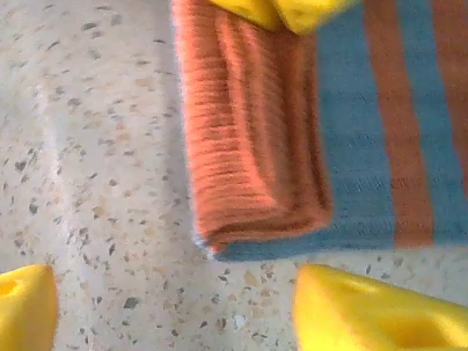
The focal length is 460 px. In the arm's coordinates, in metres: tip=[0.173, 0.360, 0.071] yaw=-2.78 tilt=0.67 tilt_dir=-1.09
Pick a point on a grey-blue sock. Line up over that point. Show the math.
Grey-blue sock: at (445, 104)
Spot straight below the gripper: (191, 260)
Gap right in the image: about 0.081 m
Gap up in the image: about 0.047 m
Image right, in the arm's axes = (cos(yaw), sin(yaw)) = (cos(-2.78), sin(-2.78)) = (-0.935, -0.354)
Image up, in the arm's axes = (-sin(yaw), cos(yaw)) = (0.354, -0.935)
Move = gap right * image right + gap up * image up = 0.081 * (-0.935, -0.354) + 0.047 * (0.354, -0.935) = (-0.059, -0.073) m
Target = tip + move = (0.173, 0.360) + (-0.059, -0.073) = (0.114, 0.287) m
Distance to move = sqrt((-0.059)^2 + (-0.073)^2) = 0.094 m
Lined up before moving (within 0.02 m)? 0.094 >= 0.02, so no
